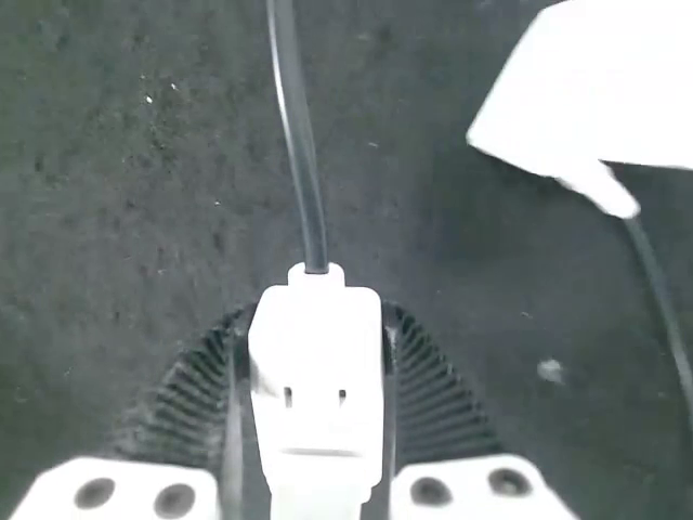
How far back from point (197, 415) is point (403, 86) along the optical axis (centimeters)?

8.0 centimeters.

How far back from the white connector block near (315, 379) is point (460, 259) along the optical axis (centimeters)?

7.5 centimeters.

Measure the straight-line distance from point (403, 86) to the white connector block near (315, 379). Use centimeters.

10.6 centimeters.

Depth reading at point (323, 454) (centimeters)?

12.0 centimeters.

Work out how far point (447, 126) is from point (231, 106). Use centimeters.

7.7 centimeters.

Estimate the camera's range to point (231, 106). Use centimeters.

17.6 centimeters.

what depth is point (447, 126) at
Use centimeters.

17.3 centimeters.

